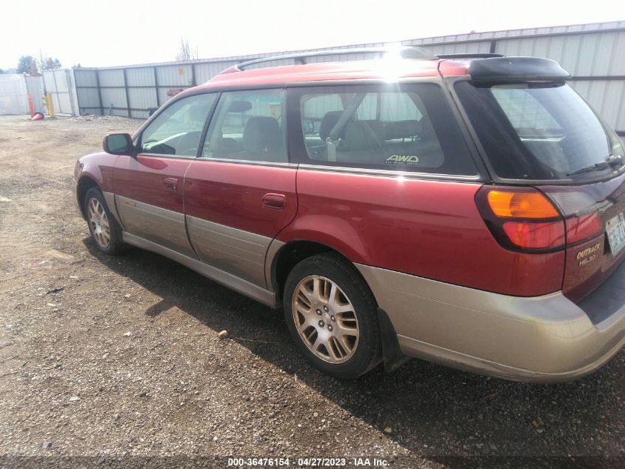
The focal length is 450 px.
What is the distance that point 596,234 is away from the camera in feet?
6.77

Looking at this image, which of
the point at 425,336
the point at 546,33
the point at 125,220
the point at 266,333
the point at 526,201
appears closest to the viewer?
the point at 526,201

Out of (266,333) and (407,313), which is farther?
(266,333)

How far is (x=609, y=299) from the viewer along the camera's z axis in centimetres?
216

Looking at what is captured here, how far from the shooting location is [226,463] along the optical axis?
83.9 inches

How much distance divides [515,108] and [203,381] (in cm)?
231

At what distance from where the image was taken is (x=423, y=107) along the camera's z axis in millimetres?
2202

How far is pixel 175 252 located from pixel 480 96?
9.02 ft

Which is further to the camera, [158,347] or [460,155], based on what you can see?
[158,347]

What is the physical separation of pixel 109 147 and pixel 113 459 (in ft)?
9.18

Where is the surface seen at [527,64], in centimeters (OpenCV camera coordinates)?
(108, -86, 225)

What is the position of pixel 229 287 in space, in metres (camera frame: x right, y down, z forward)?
(-0.62, 0.40, 3.33)

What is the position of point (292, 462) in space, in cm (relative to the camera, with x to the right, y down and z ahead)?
(-9, 109, 214)

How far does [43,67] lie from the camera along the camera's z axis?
67652 mm

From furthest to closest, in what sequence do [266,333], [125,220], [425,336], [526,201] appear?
[125,220] > [266,333] > [425,336] > [526,201]

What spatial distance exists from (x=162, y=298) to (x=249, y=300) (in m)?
0.76

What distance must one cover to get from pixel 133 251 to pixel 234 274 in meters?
2.18

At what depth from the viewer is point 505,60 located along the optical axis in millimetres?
2190

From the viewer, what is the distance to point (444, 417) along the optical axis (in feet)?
7.93

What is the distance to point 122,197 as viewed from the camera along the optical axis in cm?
421

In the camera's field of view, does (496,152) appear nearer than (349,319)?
Yes

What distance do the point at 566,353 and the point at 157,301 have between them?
3.09 meters

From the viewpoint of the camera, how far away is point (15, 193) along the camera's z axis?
7.77m
